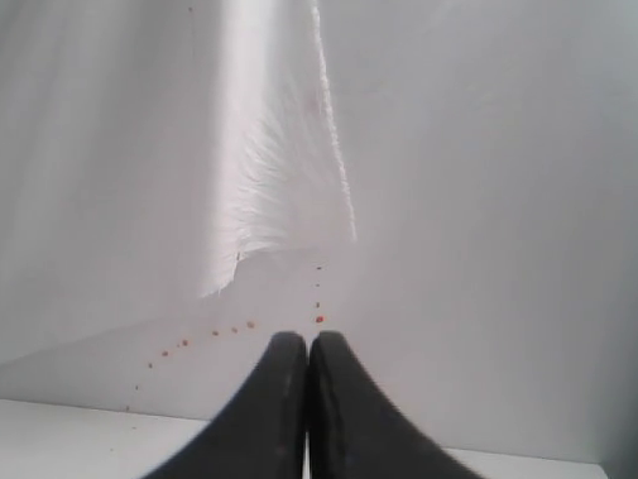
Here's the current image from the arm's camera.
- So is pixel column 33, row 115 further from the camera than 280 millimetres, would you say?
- Yep.
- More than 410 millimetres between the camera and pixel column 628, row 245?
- Yep.
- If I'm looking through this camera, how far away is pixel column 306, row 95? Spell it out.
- Six hundred forty-nine millimetres.
